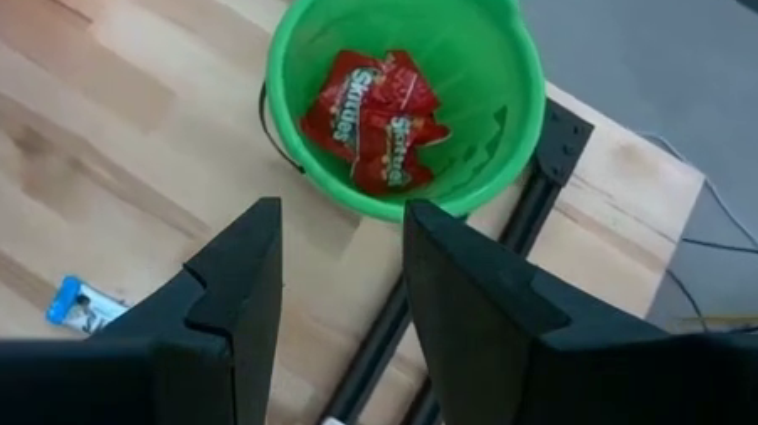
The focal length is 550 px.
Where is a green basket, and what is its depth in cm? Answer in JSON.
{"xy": [397, 2], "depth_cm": 37.8}
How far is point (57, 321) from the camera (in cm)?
39.8
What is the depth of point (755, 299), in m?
1.289
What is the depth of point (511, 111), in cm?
34.6
